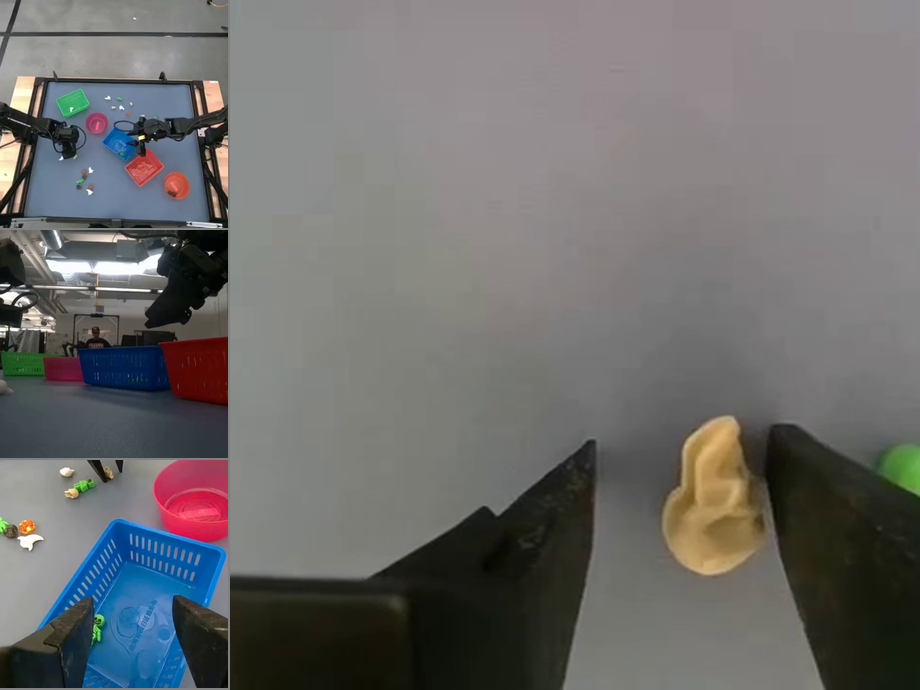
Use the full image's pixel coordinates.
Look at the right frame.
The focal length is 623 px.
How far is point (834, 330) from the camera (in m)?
0.104
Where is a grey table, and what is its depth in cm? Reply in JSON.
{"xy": [570, 192], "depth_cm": 10.2}
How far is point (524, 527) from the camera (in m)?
0.070
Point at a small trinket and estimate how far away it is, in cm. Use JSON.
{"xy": [716, 501], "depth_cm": 9.7}
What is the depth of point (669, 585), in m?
0.110
